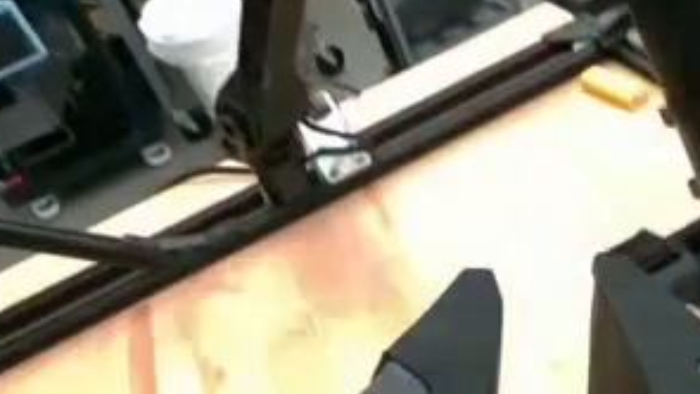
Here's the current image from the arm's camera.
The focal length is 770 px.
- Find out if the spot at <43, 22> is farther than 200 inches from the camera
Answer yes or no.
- No.
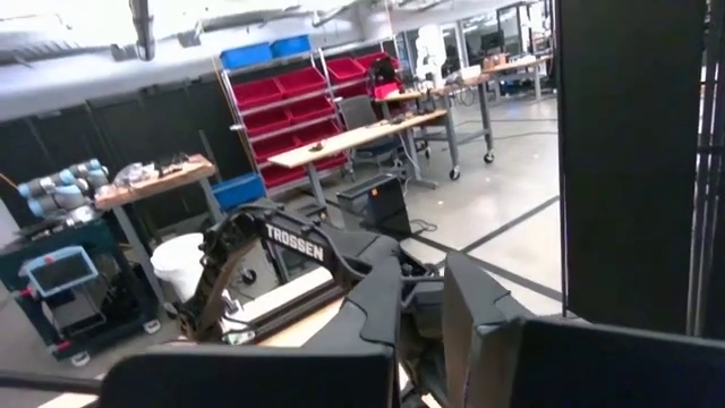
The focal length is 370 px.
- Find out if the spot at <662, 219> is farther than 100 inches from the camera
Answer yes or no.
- No.
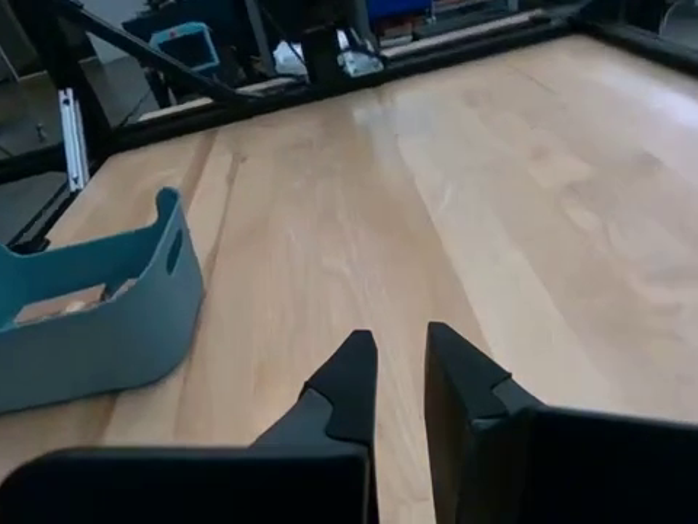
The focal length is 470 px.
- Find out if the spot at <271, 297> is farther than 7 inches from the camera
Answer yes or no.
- Yes.
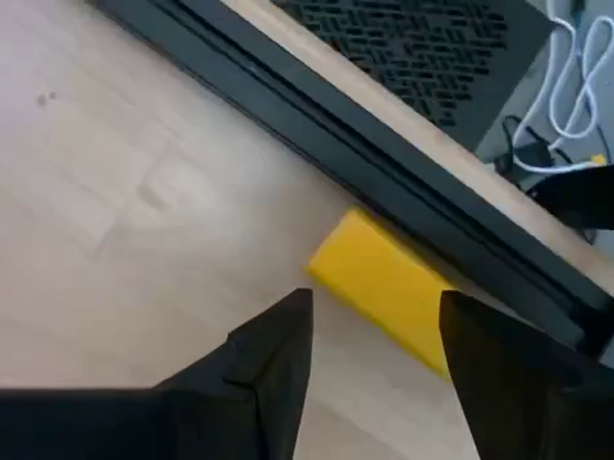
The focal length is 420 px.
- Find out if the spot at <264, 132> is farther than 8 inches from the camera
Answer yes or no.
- No.
